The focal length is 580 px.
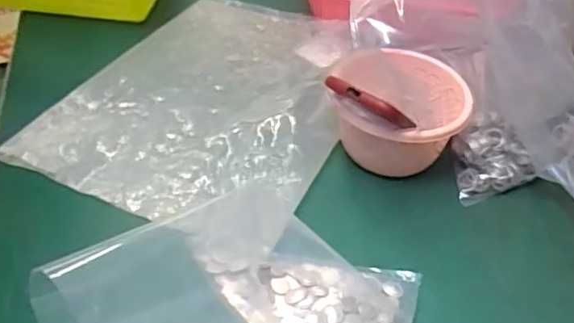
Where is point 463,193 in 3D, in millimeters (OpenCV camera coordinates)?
(186, 34, 598)

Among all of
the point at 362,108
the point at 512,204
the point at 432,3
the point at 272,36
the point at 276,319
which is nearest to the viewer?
the point at 276,319

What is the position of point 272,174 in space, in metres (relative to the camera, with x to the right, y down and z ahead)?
(-0.013, 0.013, 0.599)

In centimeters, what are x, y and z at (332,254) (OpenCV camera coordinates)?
(4.2, 8.4, 52.7)

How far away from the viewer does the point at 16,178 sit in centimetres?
60.4

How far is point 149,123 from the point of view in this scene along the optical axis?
2.182 feet

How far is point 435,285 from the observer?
52.3 cm

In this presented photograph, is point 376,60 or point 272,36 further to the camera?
point 272,36

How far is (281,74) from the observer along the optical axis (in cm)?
73.0

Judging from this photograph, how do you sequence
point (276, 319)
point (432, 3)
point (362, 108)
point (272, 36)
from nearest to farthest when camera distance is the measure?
point (276, 319) < point (362, 108) < point (432, 3) < point (272, 36)

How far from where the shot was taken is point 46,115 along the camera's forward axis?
0.656 meters

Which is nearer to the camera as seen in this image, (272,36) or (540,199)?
(540,199)

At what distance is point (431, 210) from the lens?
0.587 m

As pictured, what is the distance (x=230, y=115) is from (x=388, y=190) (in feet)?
0.667

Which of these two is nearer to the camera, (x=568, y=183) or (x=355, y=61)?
(x=568, y=183)

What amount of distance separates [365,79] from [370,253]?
0.181 metres

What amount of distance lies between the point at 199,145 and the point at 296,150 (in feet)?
0.351

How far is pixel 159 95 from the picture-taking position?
696mm

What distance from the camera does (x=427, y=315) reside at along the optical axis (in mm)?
499

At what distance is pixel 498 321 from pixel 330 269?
15.4 centimetres

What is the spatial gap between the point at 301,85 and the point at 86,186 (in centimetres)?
26.7

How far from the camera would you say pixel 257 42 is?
80.3 centimetres

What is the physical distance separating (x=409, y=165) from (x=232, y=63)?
283 millimetres
